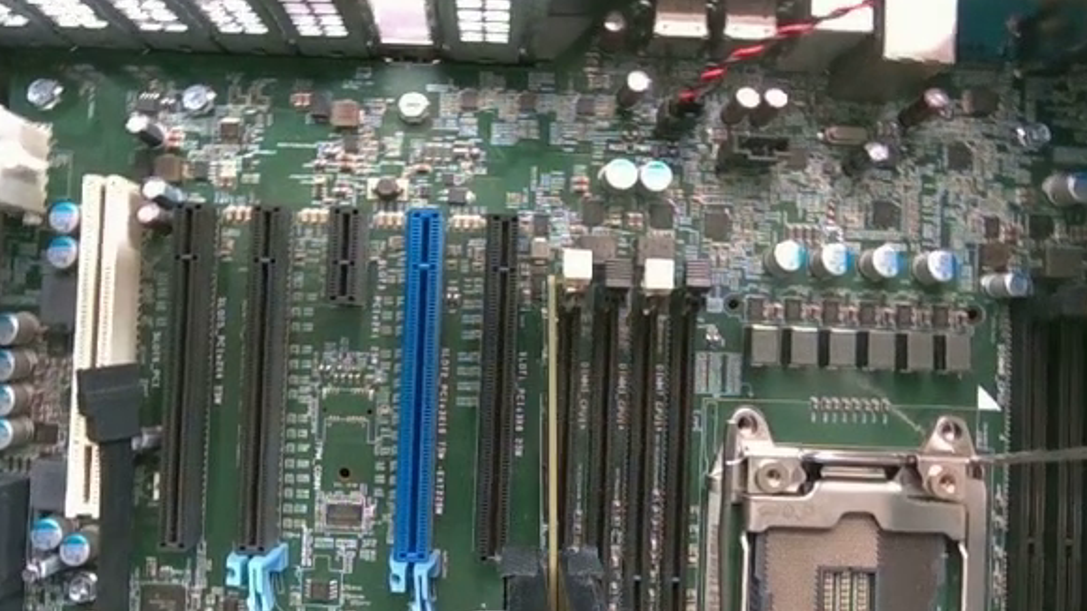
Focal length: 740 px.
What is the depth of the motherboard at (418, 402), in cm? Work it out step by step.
Real size ≈ 26.8 cm
Opposite edges: (10, 402), (1009, 402)
Size in the image = 1009 - 10 = 999 px
Distance from the camera = focal length * real size / size in the image = 740 * 26.8 / 999 = 19.9 cm
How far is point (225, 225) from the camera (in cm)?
20.0
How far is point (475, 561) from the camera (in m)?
0.20
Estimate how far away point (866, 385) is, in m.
0.20
